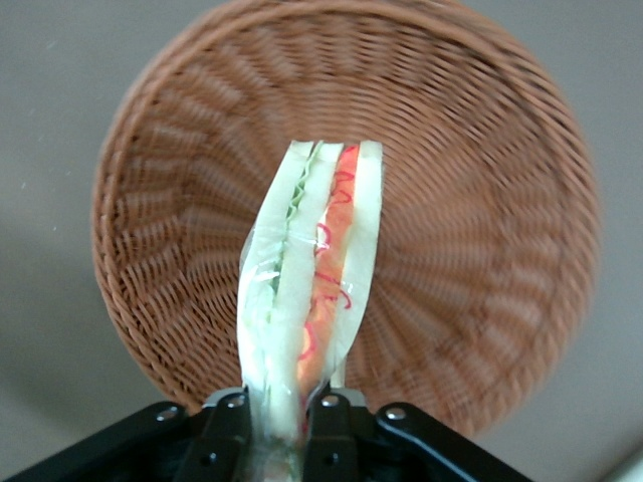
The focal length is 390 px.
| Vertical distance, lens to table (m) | 0.271 |
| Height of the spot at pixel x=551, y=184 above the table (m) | 0.047 |
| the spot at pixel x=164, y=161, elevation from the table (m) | 0.030 |
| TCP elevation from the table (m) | 0.126 |
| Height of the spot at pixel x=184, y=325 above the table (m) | 0.026 |
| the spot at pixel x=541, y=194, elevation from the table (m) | 0.040 |
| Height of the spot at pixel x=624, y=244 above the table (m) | 0.000 |
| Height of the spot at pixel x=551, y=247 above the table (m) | 0.043 |
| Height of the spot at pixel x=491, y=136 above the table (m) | 0.024 |
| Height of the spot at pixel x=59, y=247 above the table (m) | 0.000 |
